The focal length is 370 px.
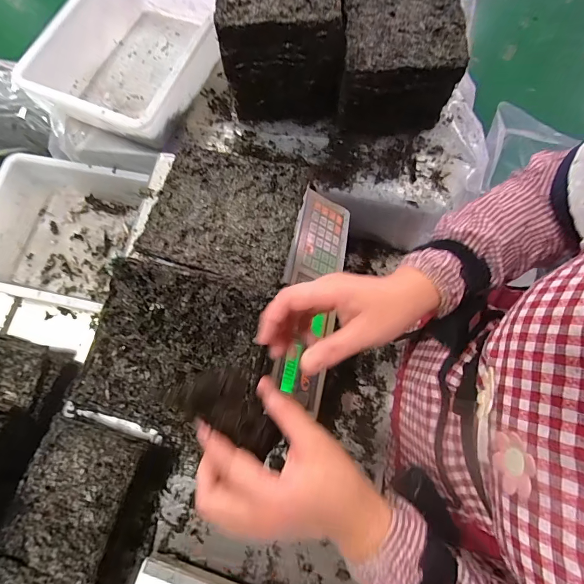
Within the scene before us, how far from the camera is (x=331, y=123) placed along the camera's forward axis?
660 millimetres

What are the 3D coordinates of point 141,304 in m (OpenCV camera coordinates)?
(-0.175, 0.013, 0.427)

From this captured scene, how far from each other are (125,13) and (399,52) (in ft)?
1.889

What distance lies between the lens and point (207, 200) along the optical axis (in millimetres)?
502

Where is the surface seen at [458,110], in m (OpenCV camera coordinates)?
(0.304, -0.333, 0.662)

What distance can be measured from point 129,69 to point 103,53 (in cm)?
6.7

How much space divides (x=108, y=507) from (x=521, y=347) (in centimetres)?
61.0

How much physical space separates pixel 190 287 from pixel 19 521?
20.08 inches

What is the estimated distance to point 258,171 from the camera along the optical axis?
50.7 cm

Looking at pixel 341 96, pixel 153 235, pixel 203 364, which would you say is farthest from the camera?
pixel 341 96

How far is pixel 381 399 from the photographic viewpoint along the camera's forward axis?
0.707 meters

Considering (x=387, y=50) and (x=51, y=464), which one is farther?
(x=51, y=464)

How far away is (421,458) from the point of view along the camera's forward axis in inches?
18.24

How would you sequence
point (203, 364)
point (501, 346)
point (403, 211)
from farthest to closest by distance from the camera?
point (403, 211)
point (203, 364)
point (501, 346)

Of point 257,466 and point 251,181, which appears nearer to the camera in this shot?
point 257,466

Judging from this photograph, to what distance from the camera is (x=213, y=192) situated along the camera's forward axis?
50.4 centimetres

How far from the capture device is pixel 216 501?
278mm

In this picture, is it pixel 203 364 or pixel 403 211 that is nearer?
pixel 203 364

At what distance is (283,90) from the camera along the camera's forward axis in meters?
0.583

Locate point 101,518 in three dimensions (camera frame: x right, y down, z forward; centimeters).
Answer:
(-28.8, 33.9, 57.7)

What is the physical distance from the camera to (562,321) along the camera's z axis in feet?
0.861

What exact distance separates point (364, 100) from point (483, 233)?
0.343 meters

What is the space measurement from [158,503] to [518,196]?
714 mm
